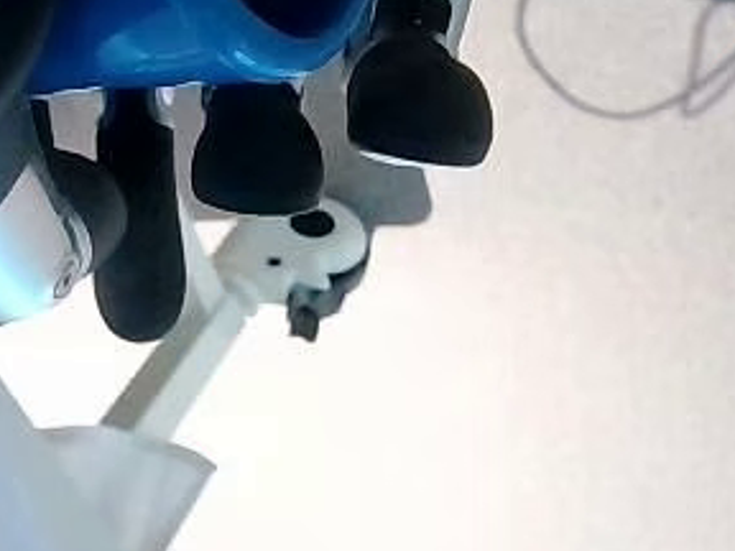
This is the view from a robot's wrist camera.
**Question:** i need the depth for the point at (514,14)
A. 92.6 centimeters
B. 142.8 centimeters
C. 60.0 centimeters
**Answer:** C.

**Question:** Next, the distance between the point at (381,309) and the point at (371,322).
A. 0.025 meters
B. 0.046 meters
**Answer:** A.

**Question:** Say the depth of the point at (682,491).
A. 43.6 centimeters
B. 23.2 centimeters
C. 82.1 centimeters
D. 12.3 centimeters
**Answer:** C.

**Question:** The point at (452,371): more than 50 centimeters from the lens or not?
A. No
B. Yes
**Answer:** B.

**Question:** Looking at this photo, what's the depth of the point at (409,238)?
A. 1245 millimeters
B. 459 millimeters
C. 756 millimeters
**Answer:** C.

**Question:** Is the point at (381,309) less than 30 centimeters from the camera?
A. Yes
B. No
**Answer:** B.

